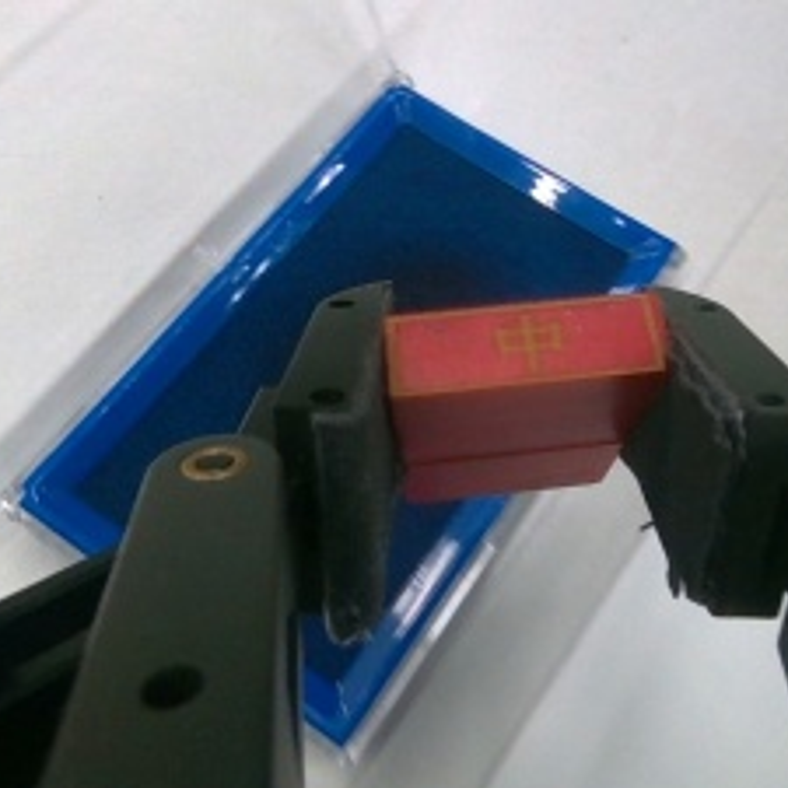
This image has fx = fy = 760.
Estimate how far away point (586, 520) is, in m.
0.171
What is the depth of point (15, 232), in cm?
18.8
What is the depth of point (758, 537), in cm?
8.1
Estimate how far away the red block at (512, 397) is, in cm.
8.6
